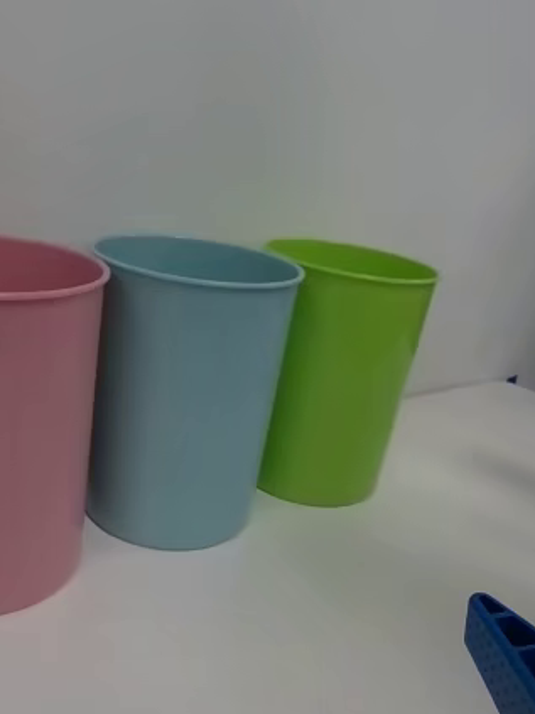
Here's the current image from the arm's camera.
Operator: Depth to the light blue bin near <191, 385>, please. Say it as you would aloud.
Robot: Forty-eight centimetres
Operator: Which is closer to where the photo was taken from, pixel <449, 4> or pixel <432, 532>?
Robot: Pixel <432, 532>
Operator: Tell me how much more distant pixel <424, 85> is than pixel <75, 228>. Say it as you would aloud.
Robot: Twenty-one centimetres
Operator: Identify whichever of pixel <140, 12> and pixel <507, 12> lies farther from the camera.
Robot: Pixel <507, 12>
